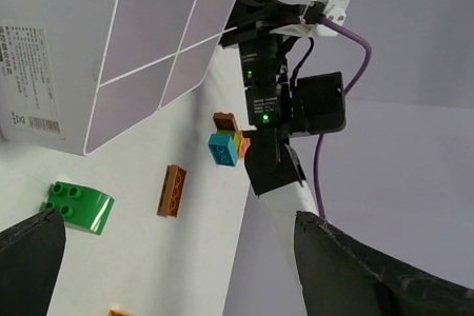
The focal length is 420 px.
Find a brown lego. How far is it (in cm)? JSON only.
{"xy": [175, 177], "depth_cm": 51.8}
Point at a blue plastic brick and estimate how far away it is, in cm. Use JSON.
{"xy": [222, 143], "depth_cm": 63.2}
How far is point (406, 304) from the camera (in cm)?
7.0
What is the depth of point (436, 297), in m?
0.071
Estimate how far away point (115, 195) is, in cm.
42.2
